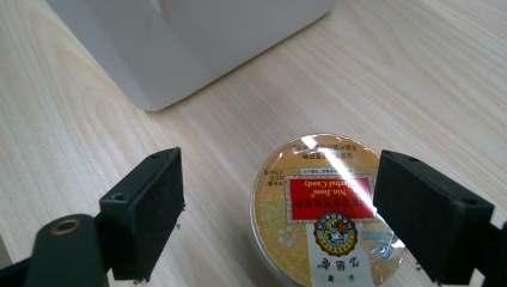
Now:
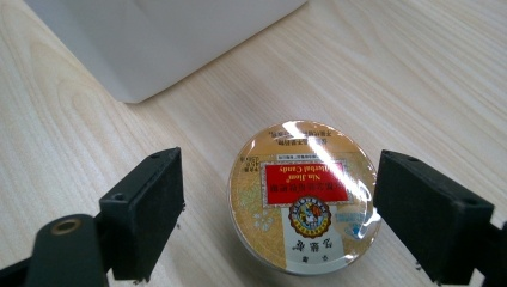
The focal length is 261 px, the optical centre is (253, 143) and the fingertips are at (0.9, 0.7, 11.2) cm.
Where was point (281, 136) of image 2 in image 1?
[306, 150]
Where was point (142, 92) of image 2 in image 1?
[163, 100]
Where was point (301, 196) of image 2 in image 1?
[326, 211]
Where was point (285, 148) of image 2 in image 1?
[309, 162]
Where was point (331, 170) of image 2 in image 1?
[357, 185]
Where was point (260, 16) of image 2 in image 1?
[282, 25]
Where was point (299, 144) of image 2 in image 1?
[324, 158]
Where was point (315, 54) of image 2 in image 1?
[337, 64]
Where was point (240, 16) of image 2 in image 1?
[263, 26]
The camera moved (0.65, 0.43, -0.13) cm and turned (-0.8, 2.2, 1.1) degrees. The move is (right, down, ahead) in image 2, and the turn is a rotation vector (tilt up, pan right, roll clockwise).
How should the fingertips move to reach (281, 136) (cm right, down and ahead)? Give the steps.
Match in image 1: (306, 150)
Lens distortion: small
With the camera's turn undone = (306, 150) rotated by (0.8, -2.2, -1.1) degrees = (296, 145)
Shift in x = 296 − 281 = 15 px
Pixels from centre = 296 − 253 = 43 px
Depth = (focal length × move right − pixels from centre × move ahead) ÷ shift = (261 × 0.65 − 43 × (-0.13)) ÷ 15 = (169.65 − (-5.59)) ÷ 15 = 175.24 ÷ 15 = 11.7 cm
Right of the camera = (x − centre x) × depth ÷ focal length = (281 − 253) × 11.7 ÷ 261 = 1.3 cm
Down from the camera = (y − centre y) × depth ÷ focal length = (136 − 143) × 11.7 ÷ 261 = -0.3 cm
Offset = (right, down, depth) − fingertips = (1.3, -0.3, 11.7) − (0.9, 0.7, 11.2) = (0.4, -1.0, 0.5) cm
Would the fingertips close on that exact spot? maybe
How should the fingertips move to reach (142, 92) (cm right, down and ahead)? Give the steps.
Match in image 1: (163, 100)
Lens distortion: small
With the camera's turn undone = (163, 100) rotated by (0.8, -2.2, -1.1) degrees = (151, 97)
Shift in x = 151 − 142 = 9 px, too small to triangulate
Estimated depth ≈ 14.7 cm
Right of the camera = (x − centre x) × depth ÷ focal length = (142 − 253) × 14.7 ÷ 261 = -6.3 cm
Down from the camera = (y − centre y) × depth ÷ focal length = (92 − 143) × 14.7 ÷ 261 = -2.9 cm
Offset = (right, down, depth) − fingertips = (-6.3, -2.9, 14.7) − (0.9, 0.7, 11.2) = (-7.2, -3.6, 3.5) cm
Would the fingertips close on that exact spot? no
